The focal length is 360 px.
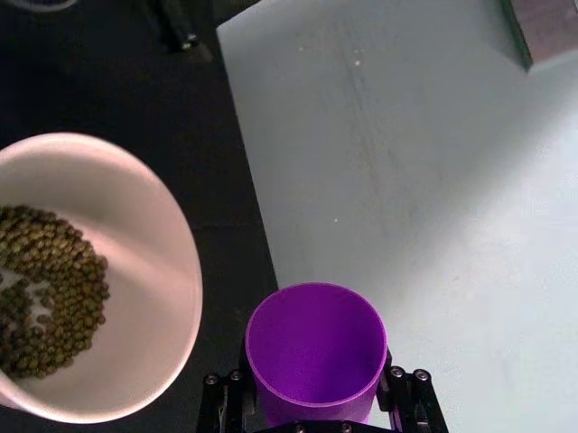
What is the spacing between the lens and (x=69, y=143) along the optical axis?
168 mm

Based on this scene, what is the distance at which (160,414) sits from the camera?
0.275 metres

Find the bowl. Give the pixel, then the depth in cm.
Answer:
(172, 271), 23.0 cm

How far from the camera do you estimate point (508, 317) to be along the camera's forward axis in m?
0.672

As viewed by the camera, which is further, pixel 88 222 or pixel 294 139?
pixel 294 139

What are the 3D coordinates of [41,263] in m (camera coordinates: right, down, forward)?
(-0.140, 0.027, 0.200)

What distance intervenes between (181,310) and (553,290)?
2.313 feet

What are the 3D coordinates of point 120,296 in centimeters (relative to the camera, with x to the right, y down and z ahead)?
(-11.0, 5.2, 23.2)

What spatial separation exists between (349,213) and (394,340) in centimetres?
28.7

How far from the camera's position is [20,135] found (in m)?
0.225

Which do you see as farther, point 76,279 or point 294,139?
point 294,139

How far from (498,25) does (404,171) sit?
333 millimetres

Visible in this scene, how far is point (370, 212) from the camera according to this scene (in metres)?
0.767

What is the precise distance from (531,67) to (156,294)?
767 mm

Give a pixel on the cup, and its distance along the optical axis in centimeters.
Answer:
[316,350], 16.7 centimeters

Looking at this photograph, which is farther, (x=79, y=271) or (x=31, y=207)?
(x=79, y=271)

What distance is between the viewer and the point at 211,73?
0.505 m

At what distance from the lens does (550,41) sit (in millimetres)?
637

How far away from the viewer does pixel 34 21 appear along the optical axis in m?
0.260
